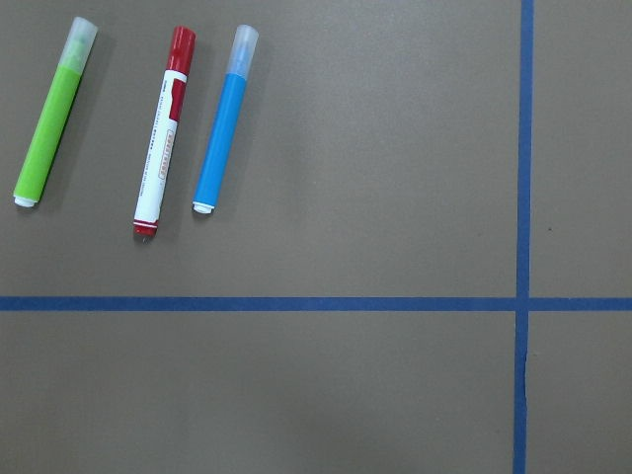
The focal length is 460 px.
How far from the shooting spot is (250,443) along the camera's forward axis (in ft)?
1.07

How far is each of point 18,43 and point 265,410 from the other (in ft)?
1.02

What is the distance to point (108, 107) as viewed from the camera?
0.32m

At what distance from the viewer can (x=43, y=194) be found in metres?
0.32

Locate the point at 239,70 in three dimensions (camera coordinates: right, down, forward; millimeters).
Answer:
(-54, -115, 318)

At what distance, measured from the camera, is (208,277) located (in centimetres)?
32.5

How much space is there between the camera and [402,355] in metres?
0.34

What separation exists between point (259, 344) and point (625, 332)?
0.28 metres

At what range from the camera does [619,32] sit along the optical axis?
35.3 centimetres

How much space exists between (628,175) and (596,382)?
16.2 cm

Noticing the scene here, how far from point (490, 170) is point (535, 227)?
56 millimetres

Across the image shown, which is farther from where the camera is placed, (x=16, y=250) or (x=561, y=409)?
(x=561, y=409)

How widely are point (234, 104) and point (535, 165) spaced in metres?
0.23

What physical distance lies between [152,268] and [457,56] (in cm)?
27.2

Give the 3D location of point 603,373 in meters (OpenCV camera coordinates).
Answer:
(0.221, 0.107, 0.349)

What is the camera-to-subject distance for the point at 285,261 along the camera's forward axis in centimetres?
32.9

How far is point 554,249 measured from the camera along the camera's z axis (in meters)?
0.35

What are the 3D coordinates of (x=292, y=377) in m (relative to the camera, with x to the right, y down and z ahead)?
(-0.017, 0.103, 0.329)

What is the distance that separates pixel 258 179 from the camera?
1.077 ft
